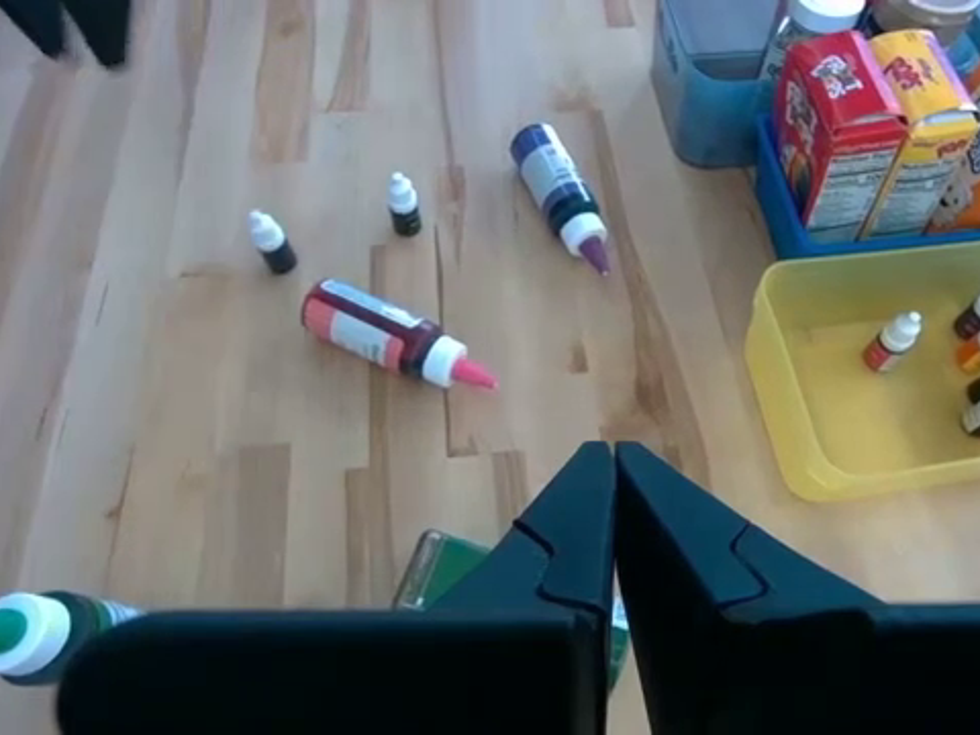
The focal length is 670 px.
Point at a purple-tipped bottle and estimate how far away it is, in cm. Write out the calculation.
Position in the image: (550, 174)
Edge pixels: (543, 214), (586, 188)
Span in pixels = √((586 − 543)² + (214 − 188)²) = 50 px
True span ≈ 3.3 cm
Distance = focal length × true span ÷ span in pixels = 670 × 3.3 ÷ 50 = 44.2 cm
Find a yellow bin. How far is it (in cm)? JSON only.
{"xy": [866, 437], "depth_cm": 38.7}
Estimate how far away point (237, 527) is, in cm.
35.1
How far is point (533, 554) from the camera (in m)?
0.07
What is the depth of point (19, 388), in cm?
38.2
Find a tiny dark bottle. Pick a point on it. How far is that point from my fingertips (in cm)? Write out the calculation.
Where the fingertips would meet: pixel (624, 478), depth ≈ 10.9 cm
Tiny dark bottle: pixel (405, 203), depth ≈ 41.9 cm
Forward = object depth − fingertip depth = 41.9 − 10.9 = 31.0 cm
Right of the fingertips ≈ -10.8 cm
Down from the fingertips ≈ -12.1 cm
Total distance = √(forward² + right² + down²) = √(31.0² + (-10.8)² + (-12.1)²) = 35.0 cm
